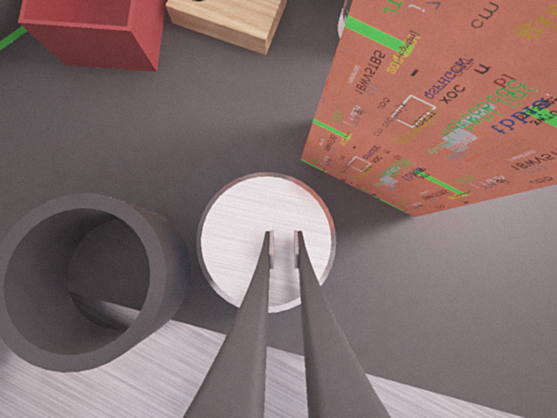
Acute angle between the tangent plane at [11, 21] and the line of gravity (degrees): 0
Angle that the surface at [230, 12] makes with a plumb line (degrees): 90
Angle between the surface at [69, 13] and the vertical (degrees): 0
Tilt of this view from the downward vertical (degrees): 8
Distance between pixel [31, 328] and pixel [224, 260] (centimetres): 10.8
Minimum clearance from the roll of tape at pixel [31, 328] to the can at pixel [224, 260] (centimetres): 1.3
